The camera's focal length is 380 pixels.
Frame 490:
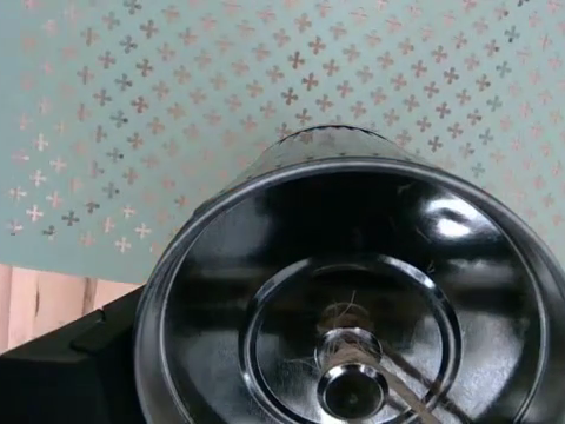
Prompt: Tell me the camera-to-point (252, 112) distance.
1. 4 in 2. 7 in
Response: 2

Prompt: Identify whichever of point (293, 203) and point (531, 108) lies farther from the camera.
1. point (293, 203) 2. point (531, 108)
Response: 2

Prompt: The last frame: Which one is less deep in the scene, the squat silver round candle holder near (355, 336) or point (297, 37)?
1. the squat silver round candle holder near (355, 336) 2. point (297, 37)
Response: 1

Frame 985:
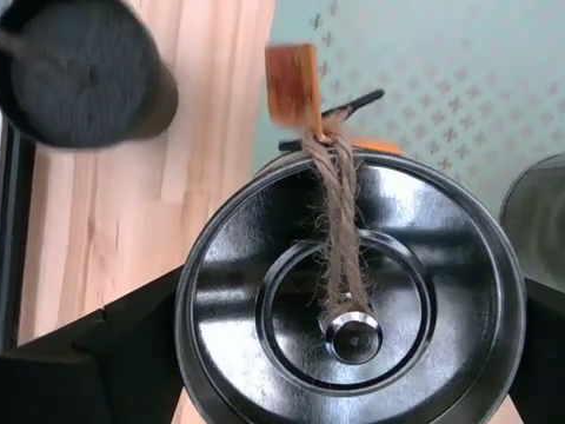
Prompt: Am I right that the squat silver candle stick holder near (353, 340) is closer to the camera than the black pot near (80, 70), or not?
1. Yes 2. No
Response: 1

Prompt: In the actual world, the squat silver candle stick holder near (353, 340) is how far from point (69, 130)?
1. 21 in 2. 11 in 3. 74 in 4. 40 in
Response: 2

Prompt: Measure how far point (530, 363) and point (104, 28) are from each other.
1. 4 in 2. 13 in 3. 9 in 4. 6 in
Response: 2

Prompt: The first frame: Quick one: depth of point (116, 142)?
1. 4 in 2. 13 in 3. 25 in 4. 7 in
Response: 4

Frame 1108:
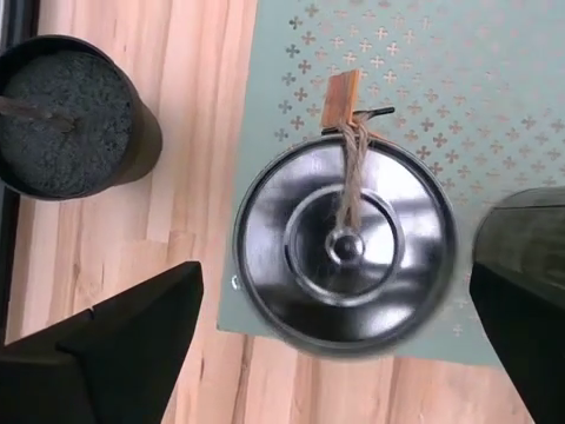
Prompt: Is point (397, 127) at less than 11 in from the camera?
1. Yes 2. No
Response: 1

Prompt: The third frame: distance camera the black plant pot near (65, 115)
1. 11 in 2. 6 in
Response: 1

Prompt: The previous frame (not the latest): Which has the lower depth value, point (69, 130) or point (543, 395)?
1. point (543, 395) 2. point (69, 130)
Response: 1

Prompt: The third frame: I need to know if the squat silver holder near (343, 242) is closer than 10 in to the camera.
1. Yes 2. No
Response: 1

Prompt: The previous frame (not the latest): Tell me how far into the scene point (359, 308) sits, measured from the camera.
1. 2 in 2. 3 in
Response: 2

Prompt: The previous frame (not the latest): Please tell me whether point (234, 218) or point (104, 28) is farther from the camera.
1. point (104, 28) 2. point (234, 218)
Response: 1

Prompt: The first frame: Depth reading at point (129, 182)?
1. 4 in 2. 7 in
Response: 2

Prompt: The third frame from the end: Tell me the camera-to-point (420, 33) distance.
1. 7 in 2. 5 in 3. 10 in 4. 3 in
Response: 1

